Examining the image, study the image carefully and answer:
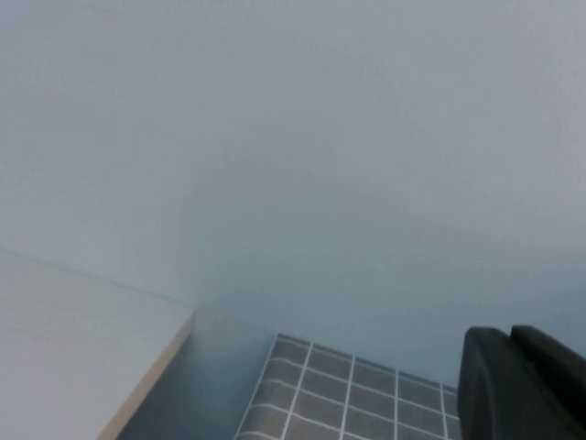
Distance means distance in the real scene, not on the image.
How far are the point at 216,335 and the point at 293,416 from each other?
187 mm

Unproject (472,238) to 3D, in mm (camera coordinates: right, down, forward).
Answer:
(193, 12, 583)

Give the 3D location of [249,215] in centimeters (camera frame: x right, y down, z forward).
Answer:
(-4.5, -1.3, 62.0)

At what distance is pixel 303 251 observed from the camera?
24.50 inches

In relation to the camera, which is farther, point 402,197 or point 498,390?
point 402,197

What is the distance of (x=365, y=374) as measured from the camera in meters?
0.618

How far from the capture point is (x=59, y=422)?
0.453m

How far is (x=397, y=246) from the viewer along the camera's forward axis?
0.601m

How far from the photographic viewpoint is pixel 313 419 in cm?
52.4

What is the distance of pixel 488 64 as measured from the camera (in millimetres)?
528

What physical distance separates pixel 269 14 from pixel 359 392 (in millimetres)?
396

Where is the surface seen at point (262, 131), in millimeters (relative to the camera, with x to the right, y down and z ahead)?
(-29, -102, 586)

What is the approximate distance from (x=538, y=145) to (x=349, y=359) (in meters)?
0.307

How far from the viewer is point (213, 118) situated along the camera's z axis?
0.591 m

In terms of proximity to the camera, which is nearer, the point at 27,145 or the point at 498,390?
the point at 498,390

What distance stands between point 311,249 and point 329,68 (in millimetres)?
196

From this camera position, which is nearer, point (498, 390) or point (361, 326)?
point (498, 390)

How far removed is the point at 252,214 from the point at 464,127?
0.241 meters

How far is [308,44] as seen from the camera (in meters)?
0.551

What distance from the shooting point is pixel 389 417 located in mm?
552

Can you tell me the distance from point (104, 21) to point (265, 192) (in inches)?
9.57
